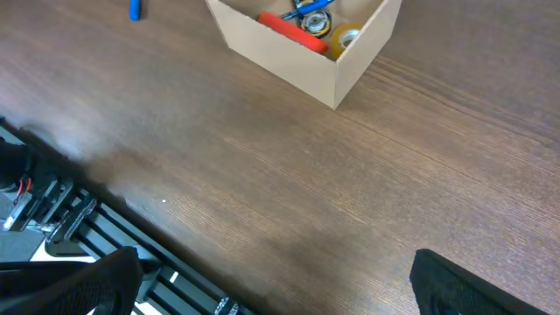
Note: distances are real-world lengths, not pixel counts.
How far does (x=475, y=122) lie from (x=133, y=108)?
1.536 feet

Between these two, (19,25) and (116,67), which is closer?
(116,67)

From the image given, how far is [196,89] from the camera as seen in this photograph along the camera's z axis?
16.57 inches

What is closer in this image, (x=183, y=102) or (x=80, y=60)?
(x=183, y=102)

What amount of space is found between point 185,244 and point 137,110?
0.217 m

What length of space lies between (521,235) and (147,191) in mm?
445

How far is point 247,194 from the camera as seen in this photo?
0.361 meters

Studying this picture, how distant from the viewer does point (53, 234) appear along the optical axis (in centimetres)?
35.7

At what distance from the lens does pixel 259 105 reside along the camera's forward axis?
39.5 cm

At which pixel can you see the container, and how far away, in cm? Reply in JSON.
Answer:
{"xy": [305, 52], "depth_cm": 29.5}

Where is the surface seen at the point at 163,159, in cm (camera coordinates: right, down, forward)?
(-16.0, 0.5, 39.6)

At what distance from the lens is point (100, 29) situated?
1.622 ft

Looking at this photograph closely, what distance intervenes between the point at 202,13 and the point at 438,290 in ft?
1.641

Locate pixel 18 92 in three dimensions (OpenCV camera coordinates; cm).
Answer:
(-44.4, -11.0, 48.3)

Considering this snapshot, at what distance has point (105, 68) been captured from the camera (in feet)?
1.525

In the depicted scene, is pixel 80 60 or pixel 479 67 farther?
pixel 80 60

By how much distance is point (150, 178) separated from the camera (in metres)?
0.391

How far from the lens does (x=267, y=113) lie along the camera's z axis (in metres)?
0.389
